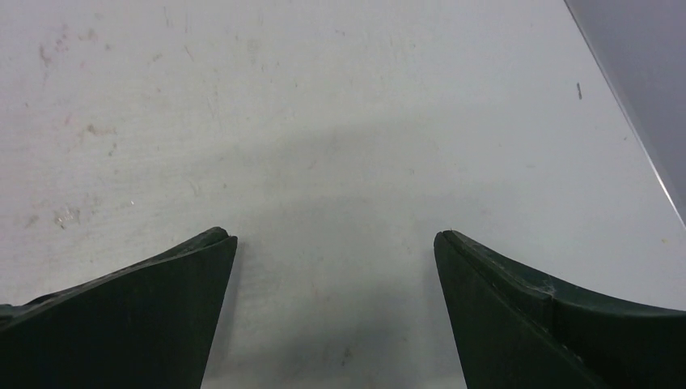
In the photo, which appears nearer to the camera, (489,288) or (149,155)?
(489,288)

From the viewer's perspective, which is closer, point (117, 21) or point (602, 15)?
point (117, 21)

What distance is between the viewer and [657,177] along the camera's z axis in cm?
22.5

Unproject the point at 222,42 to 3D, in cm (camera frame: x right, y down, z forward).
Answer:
(-6.8, -8.7, 20.2)

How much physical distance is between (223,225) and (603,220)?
8.43 inches

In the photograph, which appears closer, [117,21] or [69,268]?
[69,268]

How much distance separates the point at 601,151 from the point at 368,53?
161 mm

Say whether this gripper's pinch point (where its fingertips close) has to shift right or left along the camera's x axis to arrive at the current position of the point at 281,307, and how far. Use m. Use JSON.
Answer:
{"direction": "left", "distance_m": 0.024}

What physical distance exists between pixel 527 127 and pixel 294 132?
146 mm

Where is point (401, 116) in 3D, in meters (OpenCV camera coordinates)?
(0.036, -0.045, 0.206)

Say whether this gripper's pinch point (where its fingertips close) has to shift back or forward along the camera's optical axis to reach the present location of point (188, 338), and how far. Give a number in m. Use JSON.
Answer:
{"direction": "back", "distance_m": 0.042}

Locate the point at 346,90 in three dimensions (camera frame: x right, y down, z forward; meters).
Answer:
(0.004, -0.060, 0.205)

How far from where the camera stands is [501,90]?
0.226 m

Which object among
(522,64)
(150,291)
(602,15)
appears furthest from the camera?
(602,15)

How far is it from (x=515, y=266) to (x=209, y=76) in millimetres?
176

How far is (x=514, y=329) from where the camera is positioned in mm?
84

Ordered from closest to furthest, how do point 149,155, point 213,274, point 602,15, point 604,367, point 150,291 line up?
point 604,367, point 150,291, point 213,274, point 149,155, point 602,15

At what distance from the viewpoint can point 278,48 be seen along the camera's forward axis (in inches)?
8.15

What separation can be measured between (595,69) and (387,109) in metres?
0.164

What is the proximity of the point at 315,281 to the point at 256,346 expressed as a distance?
0.038 m

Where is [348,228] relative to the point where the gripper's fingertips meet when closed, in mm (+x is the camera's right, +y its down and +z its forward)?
(7, -1, 28)

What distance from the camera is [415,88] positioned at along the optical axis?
0.214 m

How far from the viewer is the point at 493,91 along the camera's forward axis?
0.224m

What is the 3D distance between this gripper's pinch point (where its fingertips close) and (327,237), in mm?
25

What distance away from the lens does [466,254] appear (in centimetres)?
11.6

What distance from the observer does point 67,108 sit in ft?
0.570

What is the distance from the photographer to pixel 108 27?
19.3 centimetres
